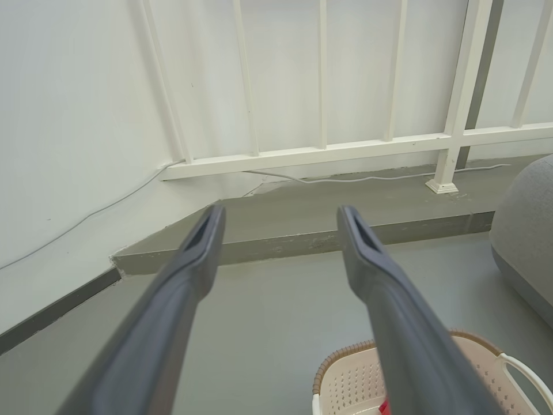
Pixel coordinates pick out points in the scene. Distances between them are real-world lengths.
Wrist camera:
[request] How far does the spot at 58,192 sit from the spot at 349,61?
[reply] 88.9 centimetres
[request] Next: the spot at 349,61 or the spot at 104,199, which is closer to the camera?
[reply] the spot at 104,199
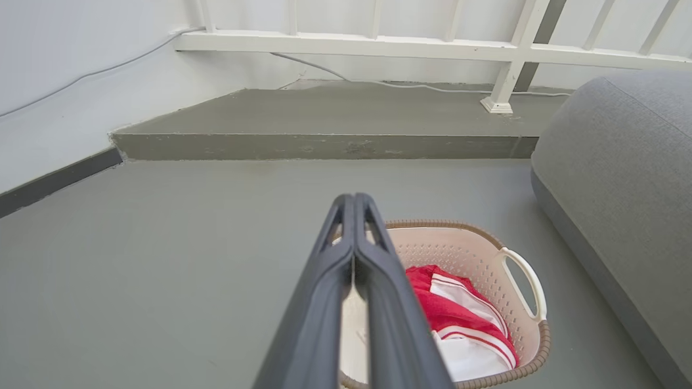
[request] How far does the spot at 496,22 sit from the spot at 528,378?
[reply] 98.8 centimetres
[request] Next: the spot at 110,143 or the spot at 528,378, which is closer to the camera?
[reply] the spot at 528,378
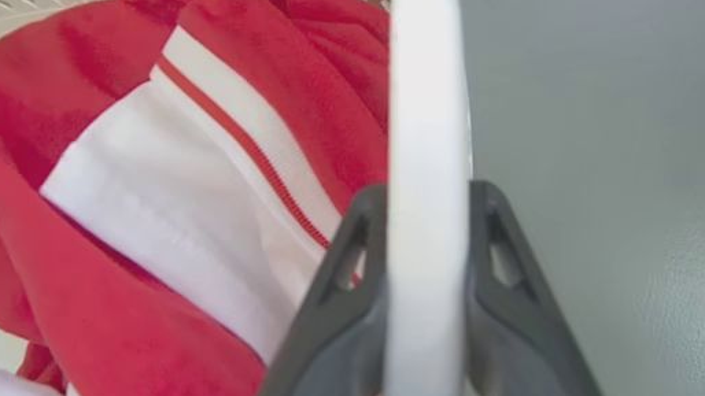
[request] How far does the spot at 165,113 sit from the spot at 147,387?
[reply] 6.9 centimetres
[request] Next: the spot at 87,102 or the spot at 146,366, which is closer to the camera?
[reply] the spot at 146,366
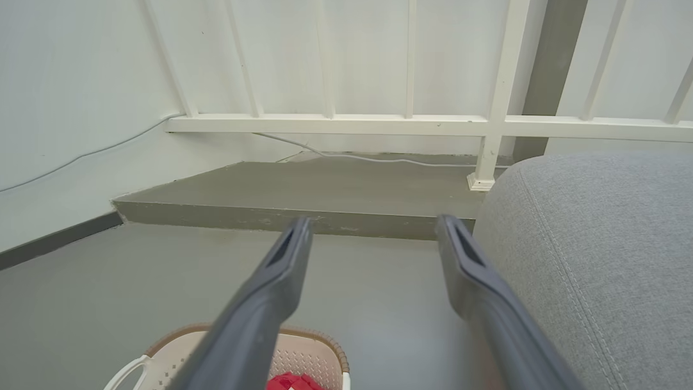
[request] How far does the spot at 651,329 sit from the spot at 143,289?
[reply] 83.9 centimetres
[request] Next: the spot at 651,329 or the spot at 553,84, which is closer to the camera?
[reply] the spot at 651,329
